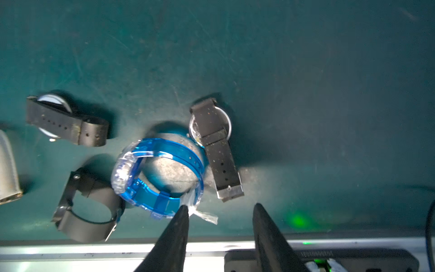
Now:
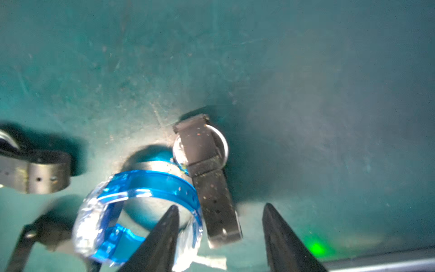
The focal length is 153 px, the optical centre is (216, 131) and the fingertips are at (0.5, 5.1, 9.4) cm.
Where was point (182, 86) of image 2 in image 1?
[198, 74]
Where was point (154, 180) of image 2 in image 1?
[171, 148]
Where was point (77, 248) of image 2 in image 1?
[113, 184]
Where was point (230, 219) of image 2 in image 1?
[233, 178]
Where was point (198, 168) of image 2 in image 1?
[209, 139]
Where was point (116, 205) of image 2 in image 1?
[142, 161]
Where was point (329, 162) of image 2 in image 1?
[310, 145]
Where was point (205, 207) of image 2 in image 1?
[214, 168]
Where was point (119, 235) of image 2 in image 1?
[138, 186]
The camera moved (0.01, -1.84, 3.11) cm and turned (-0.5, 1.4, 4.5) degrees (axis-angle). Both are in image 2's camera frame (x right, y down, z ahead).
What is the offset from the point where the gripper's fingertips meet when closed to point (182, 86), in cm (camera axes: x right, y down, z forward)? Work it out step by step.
Match in image 1: (198, 74)
Lens distortion: small, but non-square pixels can throw off triangulation
Depth by eye ≈ 11.0 cm
Right of the camera ≈ -2.4 cm
Down from the camera ≈ -3.0 cm
Offset = (right, down, depth) - fingertips = (-2.4, -3.0, 11.0) - (0.5, 5.1, 9.4) = (-2.9, -8.1, 1.6) cm
Would closing now pinch that exact spot? no
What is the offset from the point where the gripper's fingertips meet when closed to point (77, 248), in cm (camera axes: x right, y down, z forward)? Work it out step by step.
Match in image 1: (113, 184)
Lens distortion: small
Without the rotation = (113, 184) rotated by (0.5, -1.4, -4.5) degrees = (112, 192)
Shift in y = 192 - 248 = -56 px
Pixels from centre = 192 - 131 = 61 px
Depth = (focal length * move down - pixels from centre * move ahead) / shift = (153 * (-1.84) - 61 * 3.11) / (-56) = (-281.52 - 189.71) / (-56) = -471.23 / (-56) = 8.4 cm
Right of the camera ≈ -7.7 cm
Down from the camera ≈ 6.1 cm
Offset = (right, down, depth) - fingertips = (-7.7, 6.1, 8.4) - (0.5, 5.1, 9.4) = (-8.2, 1.0, -1.0) cm
Would closing now pinch that exact spot? no
